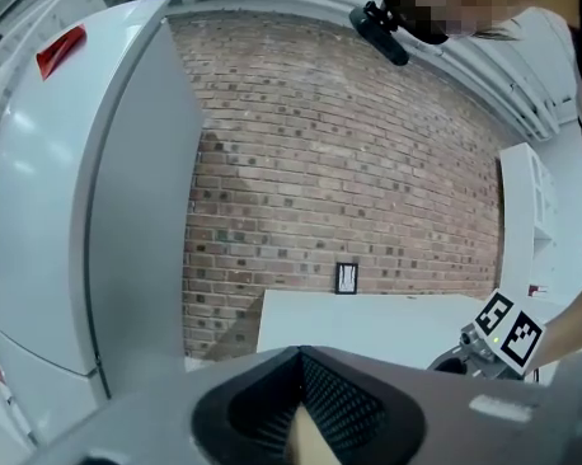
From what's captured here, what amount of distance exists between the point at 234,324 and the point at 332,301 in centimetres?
47.0

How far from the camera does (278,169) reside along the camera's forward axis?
887 mm

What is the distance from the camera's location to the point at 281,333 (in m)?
0.43

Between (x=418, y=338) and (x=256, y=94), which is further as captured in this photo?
(x=256, y=94)

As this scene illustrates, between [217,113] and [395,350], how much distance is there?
3.862ft

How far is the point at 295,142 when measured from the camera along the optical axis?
904 millimetres

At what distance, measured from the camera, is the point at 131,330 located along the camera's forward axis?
1.224ft

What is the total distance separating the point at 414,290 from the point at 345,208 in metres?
0.63

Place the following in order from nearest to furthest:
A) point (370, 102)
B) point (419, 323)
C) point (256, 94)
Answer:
point (419, 323) → point (256, 94) → point (370, 102)

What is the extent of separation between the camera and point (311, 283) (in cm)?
87.5

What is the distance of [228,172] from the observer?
85.7 cm

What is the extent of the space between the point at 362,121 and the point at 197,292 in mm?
1224

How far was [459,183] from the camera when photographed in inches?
40.96

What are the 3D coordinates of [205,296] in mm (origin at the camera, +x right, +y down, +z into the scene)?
(-398, 288, 809)

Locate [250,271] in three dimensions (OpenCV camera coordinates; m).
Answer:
(-0.182, 0.174, 0.844)

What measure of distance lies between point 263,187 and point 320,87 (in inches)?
26.52

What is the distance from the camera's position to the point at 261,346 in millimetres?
357

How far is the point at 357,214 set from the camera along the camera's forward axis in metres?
0.92

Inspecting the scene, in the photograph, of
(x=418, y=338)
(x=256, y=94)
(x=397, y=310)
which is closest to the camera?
(x=418, y=338)

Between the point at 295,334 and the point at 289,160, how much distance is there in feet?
2.48

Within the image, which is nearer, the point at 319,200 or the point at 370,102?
the point at 319,200

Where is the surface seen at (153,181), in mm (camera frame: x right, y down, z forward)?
(-386, -153, 475)

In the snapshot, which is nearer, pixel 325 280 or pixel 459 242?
pixel 325 280
